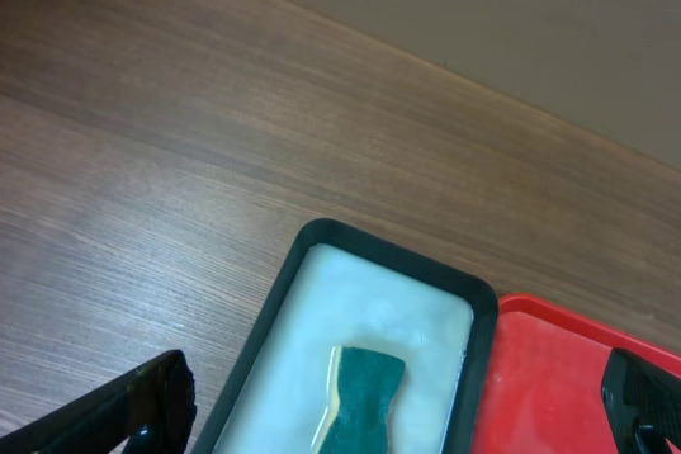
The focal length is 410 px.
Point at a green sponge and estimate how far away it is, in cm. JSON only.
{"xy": [365, 377], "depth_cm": 32.4}
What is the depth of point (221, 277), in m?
0.359
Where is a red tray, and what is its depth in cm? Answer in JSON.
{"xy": [543, 416], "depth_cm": 36.8}
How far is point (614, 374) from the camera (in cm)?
9.1
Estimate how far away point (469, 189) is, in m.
0.462
